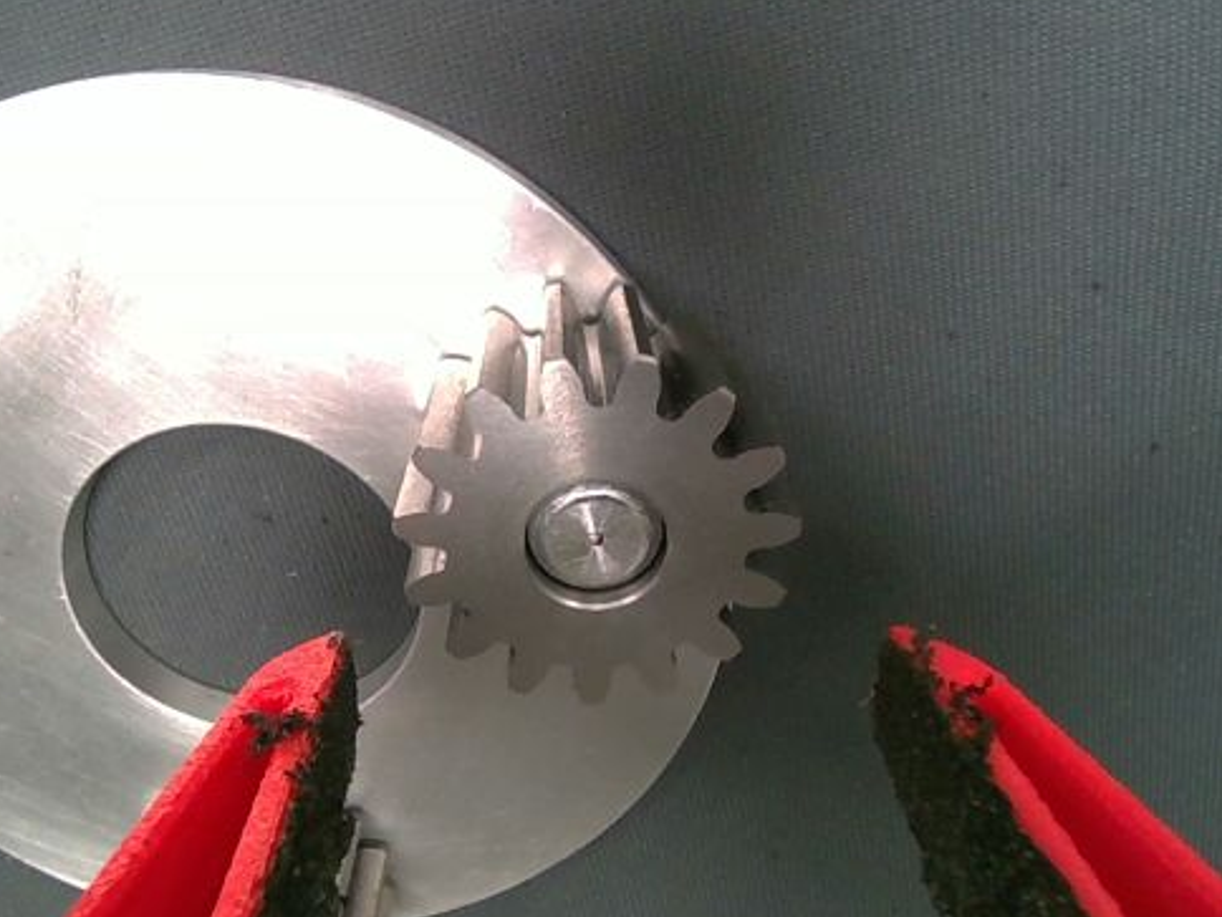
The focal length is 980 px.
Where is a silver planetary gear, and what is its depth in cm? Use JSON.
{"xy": [584, 529], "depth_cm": 10.0}
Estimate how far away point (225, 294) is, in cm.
11.8
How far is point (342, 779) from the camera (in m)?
0.083
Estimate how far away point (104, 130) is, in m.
0.111
